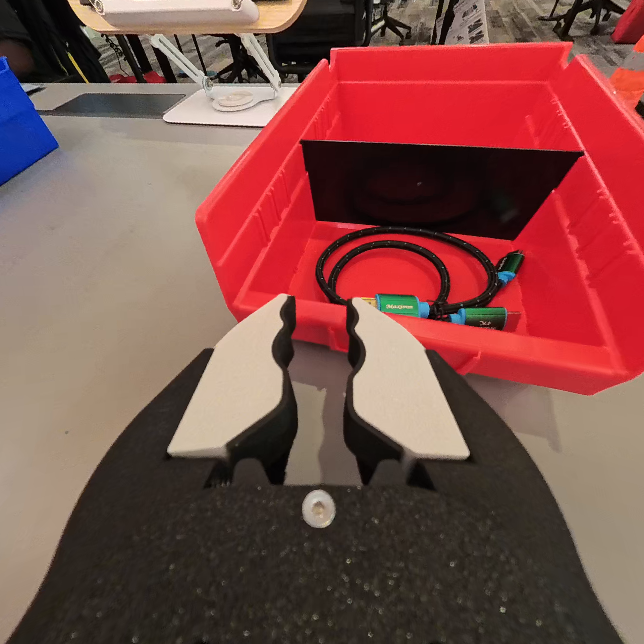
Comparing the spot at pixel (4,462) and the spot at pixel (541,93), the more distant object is the spot at pixel (541,93).
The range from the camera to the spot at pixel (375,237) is 261 mm.
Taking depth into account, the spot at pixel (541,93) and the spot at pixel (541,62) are 23 mm apart.
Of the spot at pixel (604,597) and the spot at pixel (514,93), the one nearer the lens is the spot at pixel (604,597).
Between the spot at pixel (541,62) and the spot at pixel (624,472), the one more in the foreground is the spot at pixel (624,472).
